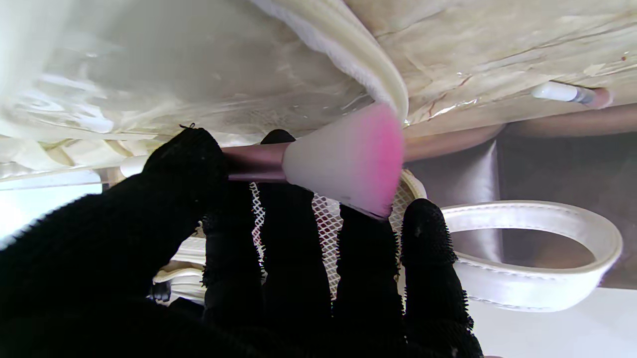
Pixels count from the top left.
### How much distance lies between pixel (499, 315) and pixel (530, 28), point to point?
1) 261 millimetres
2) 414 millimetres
2

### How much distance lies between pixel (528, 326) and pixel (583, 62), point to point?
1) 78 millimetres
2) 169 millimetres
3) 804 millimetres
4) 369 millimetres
4

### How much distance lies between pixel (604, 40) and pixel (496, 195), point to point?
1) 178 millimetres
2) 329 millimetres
2

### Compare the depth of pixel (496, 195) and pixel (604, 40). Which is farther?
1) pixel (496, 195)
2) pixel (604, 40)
1

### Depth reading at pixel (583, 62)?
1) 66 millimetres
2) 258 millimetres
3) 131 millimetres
3

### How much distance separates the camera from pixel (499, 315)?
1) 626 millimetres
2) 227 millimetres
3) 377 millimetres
3

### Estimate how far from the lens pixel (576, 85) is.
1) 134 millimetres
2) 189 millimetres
2

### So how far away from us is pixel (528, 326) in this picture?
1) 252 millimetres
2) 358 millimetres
2

